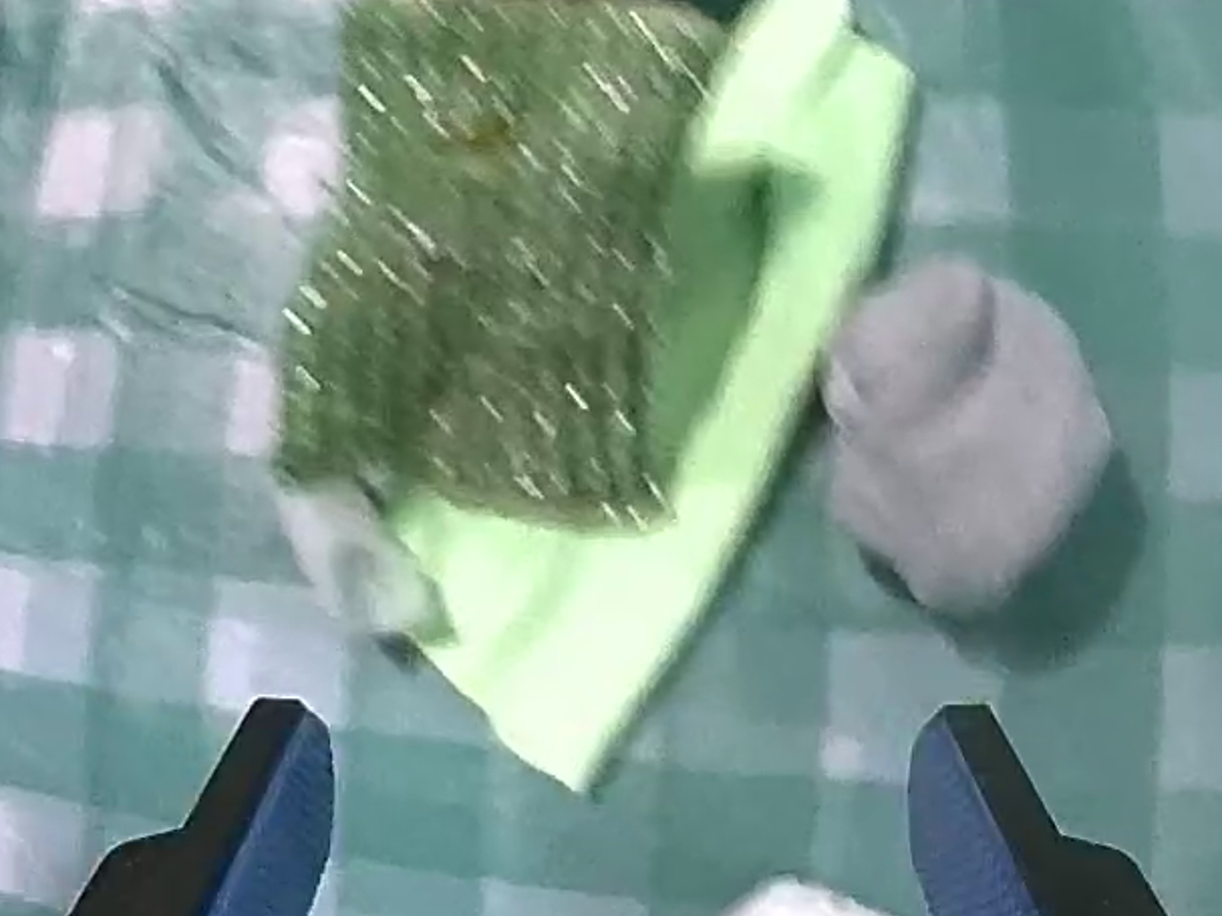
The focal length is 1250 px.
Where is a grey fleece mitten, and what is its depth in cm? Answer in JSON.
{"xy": [975, 439], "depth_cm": 21.1}
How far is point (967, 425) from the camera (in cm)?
21.1
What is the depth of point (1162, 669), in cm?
23.5
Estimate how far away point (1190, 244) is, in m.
0.247
